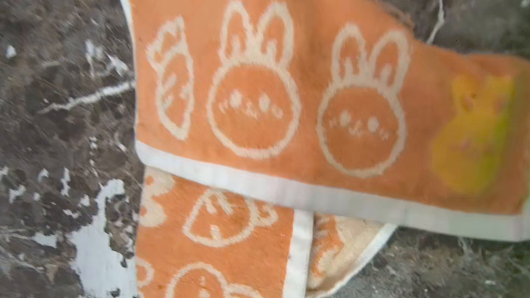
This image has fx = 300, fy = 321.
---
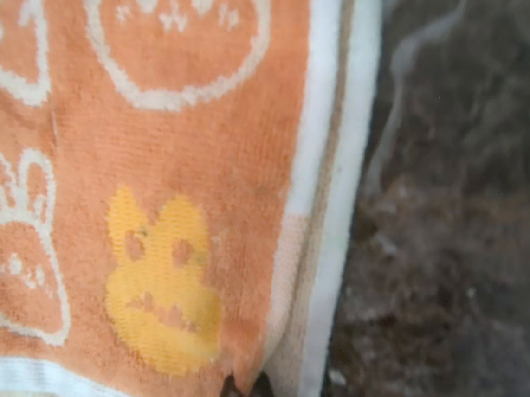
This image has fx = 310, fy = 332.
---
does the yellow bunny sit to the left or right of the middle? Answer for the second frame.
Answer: left
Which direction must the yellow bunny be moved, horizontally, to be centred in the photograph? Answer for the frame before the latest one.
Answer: left
